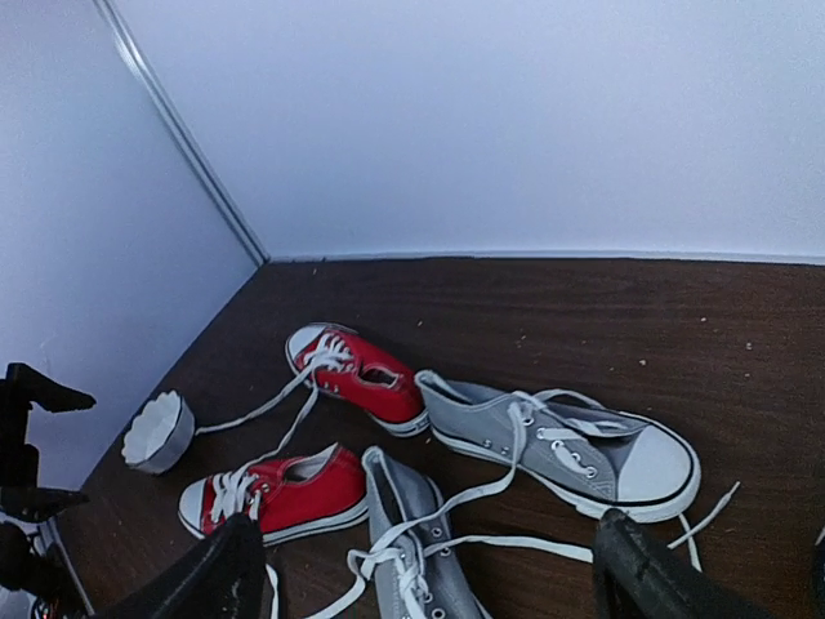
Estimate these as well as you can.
- A guess about which side of the red sneaker at (307,495) the grey shoe at (602,458) is on turned out incorrect. Which side was guessed, left or right?
- Left
- If the gripper drifted off the grey shoe at (602,458) and ended up over the red sneaker at (307,495), which way did it drift, left or right?
- Left
